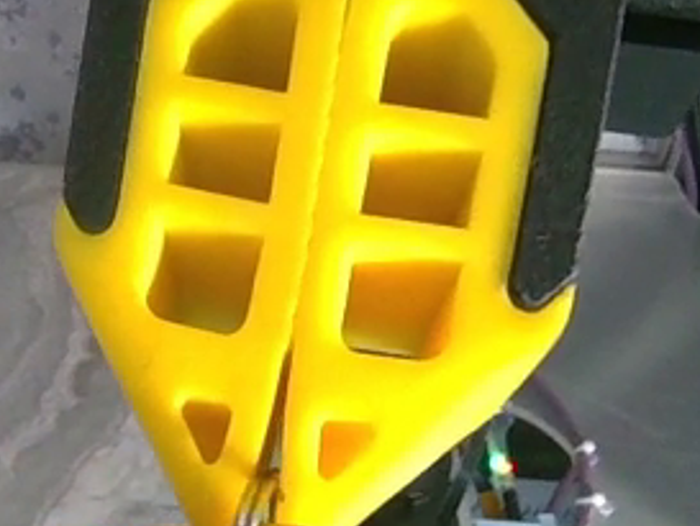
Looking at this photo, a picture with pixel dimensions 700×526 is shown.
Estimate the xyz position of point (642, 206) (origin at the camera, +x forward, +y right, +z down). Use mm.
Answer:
(726, 199, -40)

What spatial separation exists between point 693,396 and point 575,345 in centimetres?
6.6

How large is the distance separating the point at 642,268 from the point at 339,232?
1.967 feet

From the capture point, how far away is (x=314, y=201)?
97 mm

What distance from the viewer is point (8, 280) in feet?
1.88

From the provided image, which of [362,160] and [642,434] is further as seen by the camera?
[642,434]

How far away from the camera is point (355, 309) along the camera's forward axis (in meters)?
0.10

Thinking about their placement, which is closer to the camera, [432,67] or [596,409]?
[432,67]

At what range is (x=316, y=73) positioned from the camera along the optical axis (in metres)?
0.10

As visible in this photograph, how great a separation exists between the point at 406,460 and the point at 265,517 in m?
0.01

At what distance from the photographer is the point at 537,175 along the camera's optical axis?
0.320 feet

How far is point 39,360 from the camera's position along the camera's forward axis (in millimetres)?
529

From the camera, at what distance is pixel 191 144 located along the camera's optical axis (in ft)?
0.33

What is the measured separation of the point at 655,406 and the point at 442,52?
1.646 ft

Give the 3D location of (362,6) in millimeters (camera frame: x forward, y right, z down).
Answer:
(98, 1, -25)

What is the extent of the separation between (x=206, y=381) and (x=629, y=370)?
20.61 inches

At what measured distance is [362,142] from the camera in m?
0.10

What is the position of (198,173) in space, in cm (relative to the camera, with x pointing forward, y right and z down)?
(10.4, -1.6, -0.9)

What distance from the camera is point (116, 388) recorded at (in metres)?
0.52
